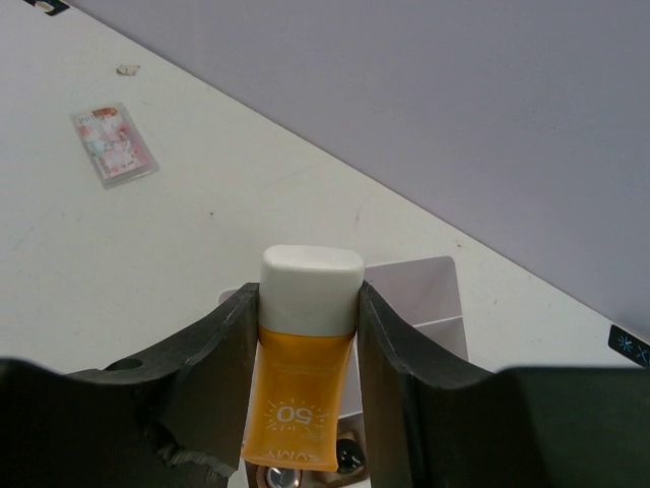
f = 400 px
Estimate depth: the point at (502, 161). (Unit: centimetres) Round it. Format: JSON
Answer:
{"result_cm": 41}
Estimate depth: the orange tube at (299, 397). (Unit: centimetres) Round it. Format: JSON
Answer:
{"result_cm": 13}
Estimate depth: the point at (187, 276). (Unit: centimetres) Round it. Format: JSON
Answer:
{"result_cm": 42}
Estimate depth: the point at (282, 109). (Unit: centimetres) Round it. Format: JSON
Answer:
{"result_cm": 52}
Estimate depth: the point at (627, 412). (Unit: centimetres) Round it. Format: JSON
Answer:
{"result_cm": 3}
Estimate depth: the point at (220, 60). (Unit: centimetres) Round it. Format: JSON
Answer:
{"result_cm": 52}
